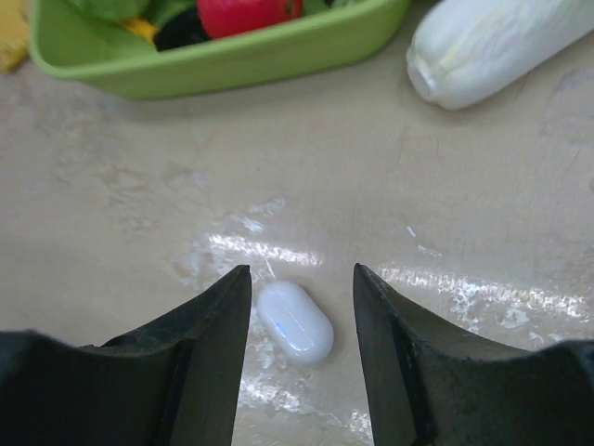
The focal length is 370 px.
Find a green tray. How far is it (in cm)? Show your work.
Position in the image: (75, 46)
Edges: (31, 49), (380, 49)
Size in pixels = 380 − 31 = 349 px
Real size ≈ 30.4 cm
Distance from the camera = focal length × real size / size in pixels = 370 × 30.4 / 349 = 32.2 cm
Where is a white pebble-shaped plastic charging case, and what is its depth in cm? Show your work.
Position in the image: (290, 315)
Edges: (265, 286), (324, 357)
Size in pixels = √((324 − 265)² + (357 − 286)²) = 92 px
Real size ≈ 6.5 cm
Distance from the camera = focal length × real size / size in pixels = 370 × 6.5 / 92 = 26.1 cm
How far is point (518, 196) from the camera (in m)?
0.255
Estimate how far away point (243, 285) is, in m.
0.133
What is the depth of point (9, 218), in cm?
39.6
